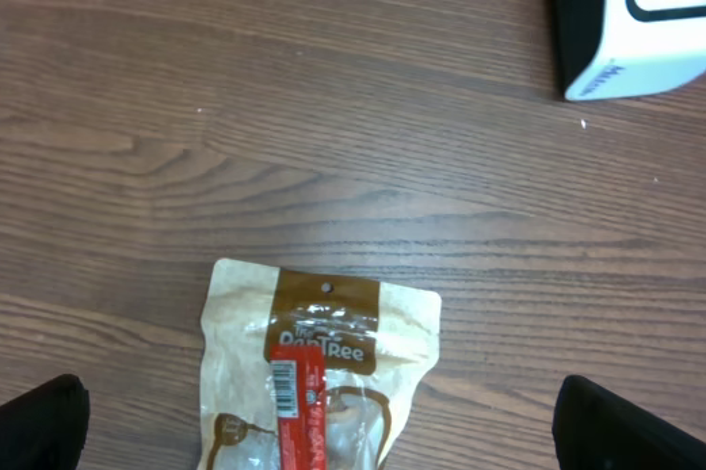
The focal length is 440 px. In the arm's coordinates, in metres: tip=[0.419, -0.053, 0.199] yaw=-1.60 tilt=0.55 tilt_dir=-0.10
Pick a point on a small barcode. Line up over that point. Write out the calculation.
Small barcode: pixel (283, 367)
Where the gripper would land: (299, 324)
Offset right in the picture ≈ -0.008 m
Offset up in the picture ≈ -0.024 m
Picture right, in the arm's axes = (cos(yaw), sin(yaw)) = (cos(-1.60), sin(-1.60)) = (-0.029, -1.000)
Picture up, in the arm's axes = (-sin(yaw), cos(yaw)) = (1.000, -0.029)
Move = offset right × picture right + offset up × picture up = -0.008 × (-0.029, -1.000) + (-0.024) × (1.000, -0.029) = (-0.024, 0.009) m
Goal = tip + move = (0.419, -0.053) + (-0.024, 0.009) = (0.395, -0.044) m
Length of the move = √((-0.024)² + 0.009²) = 0.026 m
Lined up before moving (within 0.02 m)? 0.026 ≥ 0.02, so no
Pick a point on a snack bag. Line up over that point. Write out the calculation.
Snack bag: pixel (369, 318)
Where the gripper would land: (299, 324)
Offset right in the picture ≈ 0.046 m
Offset up in the picture ≈ 0.003 m
Picture right, in the arm's axes = (cos(yaw), sin(yaw)) = (cos(-1.60), sin(-1.60)) = (-0.029, -1.000)
Picture up, in the arm's axes = (-sin(yaw), cos(yaw)) = (1.000, -0.029)
Move = offset right × picture right + offset up × picture up = 0.046 × (-0.029, -1.000) + 0.003 × (1.000, -0.029) = (0.002, -0.046) m
Goal = tip + move = (0.419, -0.053) + (0.002, -0.046) = (0.421, -0.099) m
Length of the move = √(0.002² + (-0.046)²) = 0.046 m
Lined up before moving (within 0.02 m)? 0.046 ≥ 0.02, so no
